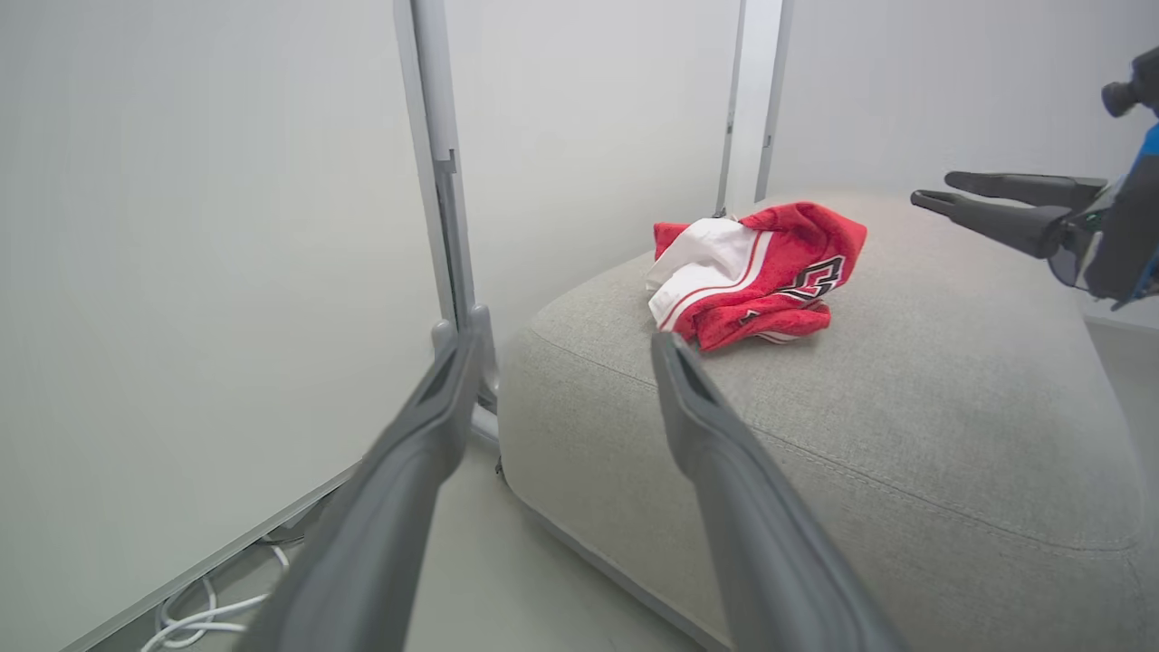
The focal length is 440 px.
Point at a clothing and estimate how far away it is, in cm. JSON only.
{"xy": [742, 274], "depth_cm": 41.3}
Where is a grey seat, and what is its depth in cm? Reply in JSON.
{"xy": [931, 415], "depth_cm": 31.4}
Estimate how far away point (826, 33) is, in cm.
106.1
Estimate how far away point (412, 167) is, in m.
0.622
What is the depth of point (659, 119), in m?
1.074
